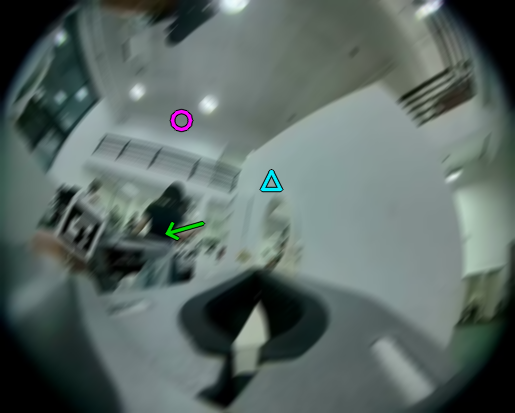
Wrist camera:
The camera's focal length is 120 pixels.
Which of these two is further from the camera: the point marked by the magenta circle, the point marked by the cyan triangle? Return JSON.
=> {"value": "point marked by the magenta circle"}
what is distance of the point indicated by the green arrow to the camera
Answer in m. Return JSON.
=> {"value_m": 1.12}
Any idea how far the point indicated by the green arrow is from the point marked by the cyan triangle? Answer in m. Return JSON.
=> {"value_m": 1.32}
